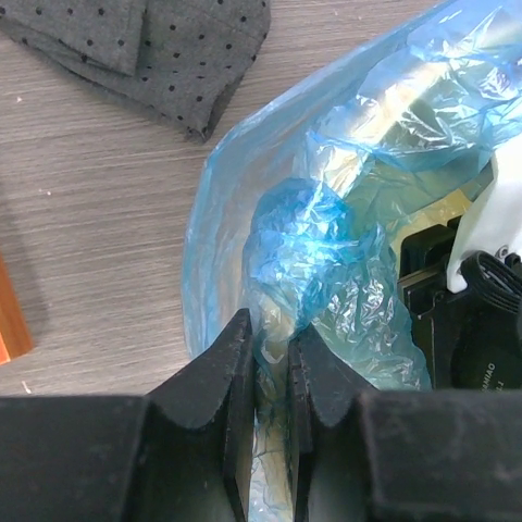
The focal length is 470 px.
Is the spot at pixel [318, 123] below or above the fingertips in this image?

above

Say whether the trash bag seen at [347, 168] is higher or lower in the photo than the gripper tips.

higher

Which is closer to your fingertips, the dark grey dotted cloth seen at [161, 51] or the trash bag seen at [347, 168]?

the trash bag

